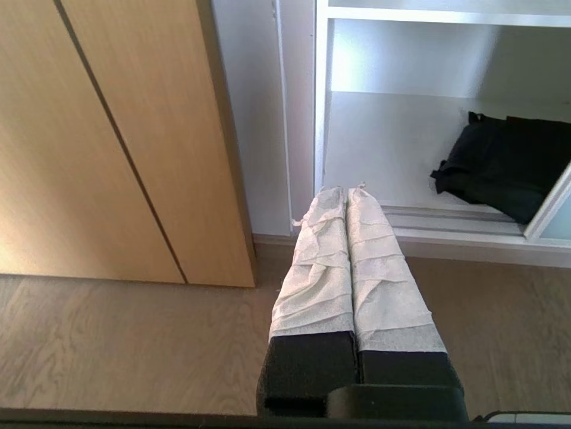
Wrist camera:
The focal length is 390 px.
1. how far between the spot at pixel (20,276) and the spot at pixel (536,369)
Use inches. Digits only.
46.0
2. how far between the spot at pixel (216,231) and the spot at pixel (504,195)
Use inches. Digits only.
25.0
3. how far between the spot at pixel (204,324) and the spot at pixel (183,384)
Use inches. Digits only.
5.0
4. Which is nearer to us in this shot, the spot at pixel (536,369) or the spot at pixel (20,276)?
spot at pixel (536,369)
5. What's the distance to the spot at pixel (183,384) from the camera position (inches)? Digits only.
29.7
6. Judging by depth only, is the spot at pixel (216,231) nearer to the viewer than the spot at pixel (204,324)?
yes
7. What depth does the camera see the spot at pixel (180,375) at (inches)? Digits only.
30.2
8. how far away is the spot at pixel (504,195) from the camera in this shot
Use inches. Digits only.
33.3
